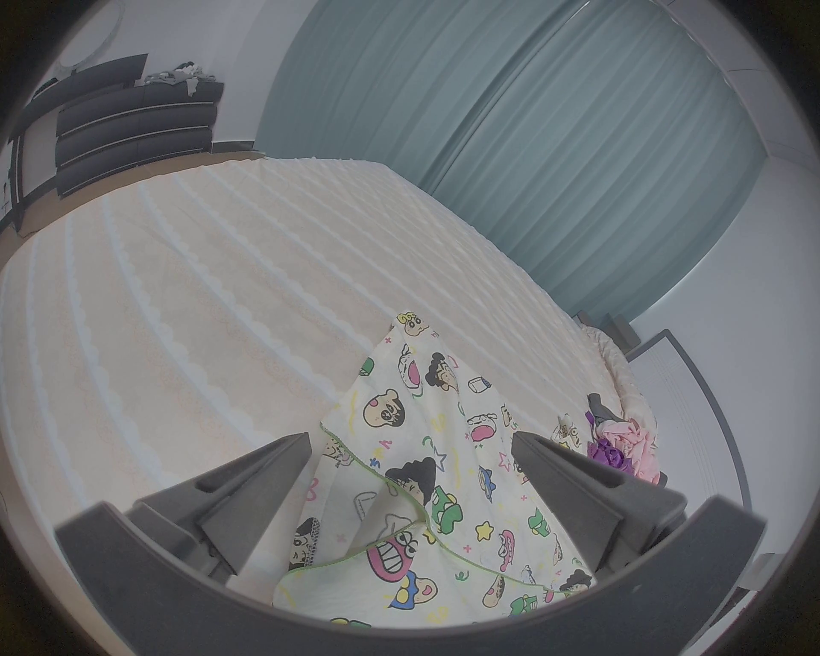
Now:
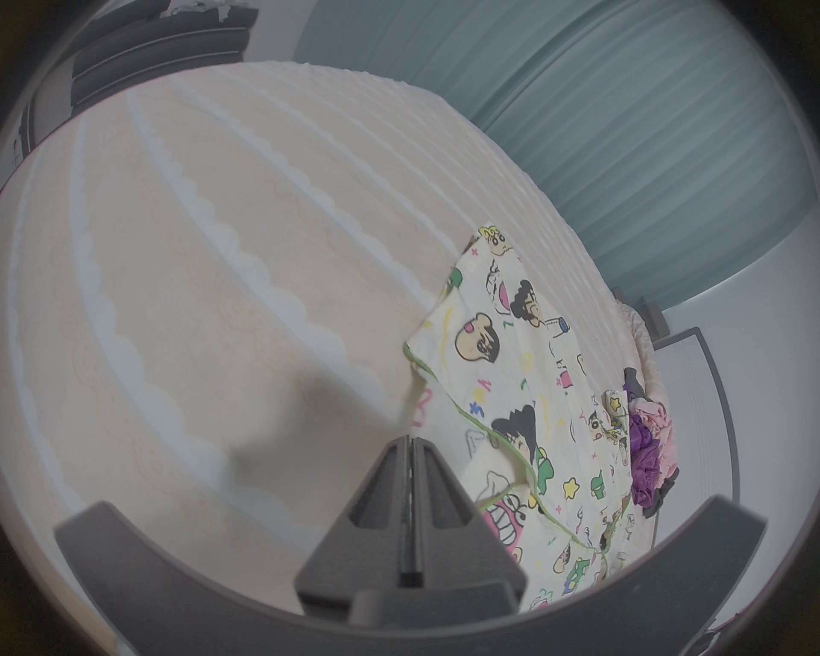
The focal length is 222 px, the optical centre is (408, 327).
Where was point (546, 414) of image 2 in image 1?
[458, 465]
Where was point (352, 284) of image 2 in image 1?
[284, 387]
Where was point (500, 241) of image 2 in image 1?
[416, 324]
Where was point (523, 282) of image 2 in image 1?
[435, 355]
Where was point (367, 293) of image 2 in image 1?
[295, 392]
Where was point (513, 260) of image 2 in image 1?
[428, 337]
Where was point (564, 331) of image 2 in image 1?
[487, 387]
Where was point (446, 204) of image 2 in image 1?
[368, 299]
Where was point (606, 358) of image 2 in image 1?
[557, 394]
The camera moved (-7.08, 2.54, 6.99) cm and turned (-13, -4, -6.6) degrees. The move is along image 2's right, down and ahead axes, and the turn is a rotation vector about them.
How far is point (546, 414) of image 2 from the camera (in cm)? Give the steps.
Same point in image 1: (458, 465)
Lens distortion: too large to triangulate
Depth ≈ 17.7 cm
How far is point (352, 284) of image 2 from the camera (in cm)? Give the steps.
Same point in image 1: (284, 387)
Lens distortion: too large to triangulate
Depth ≈ 13.2 cm
